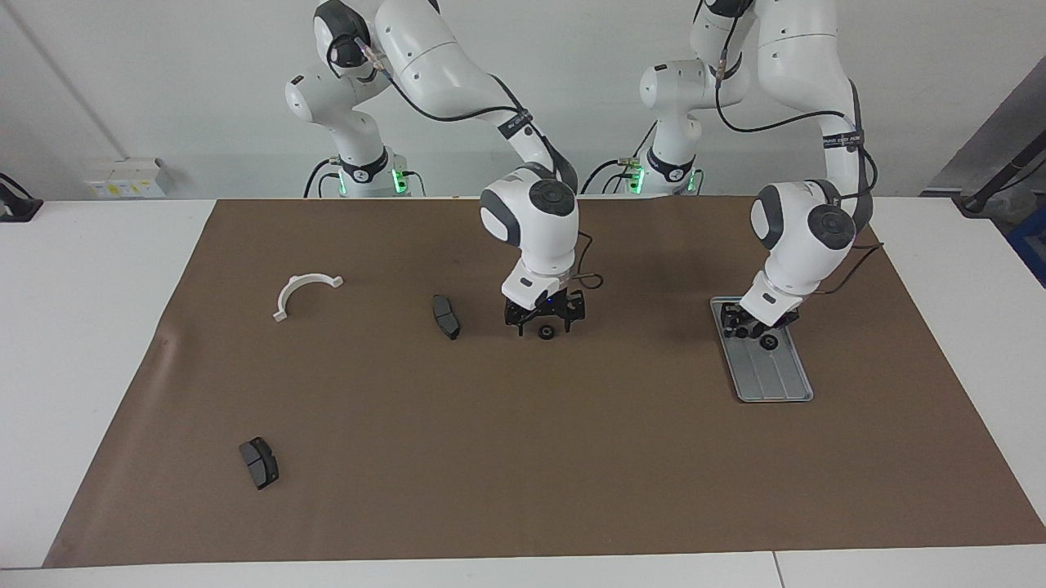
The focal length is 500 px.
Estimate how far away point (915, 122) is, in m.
1.880
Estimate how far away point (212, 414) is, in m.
0.905
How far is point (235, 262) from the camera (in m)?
1.113
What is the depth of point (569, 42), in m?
1.576
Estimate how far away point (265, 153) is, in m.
1.856
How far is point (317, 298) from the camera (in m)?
1.056
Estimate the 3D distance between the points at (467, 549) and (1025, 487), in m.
0.959
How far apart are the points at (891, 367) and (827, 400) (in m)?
0.170
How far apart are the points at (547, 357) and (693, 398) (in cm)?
28.4
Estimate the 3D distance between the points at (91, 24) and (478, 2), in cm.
112.2
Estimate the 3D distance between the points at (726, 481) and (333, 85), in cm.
109.4
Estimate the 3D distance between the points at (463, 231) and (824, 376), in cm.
81.4
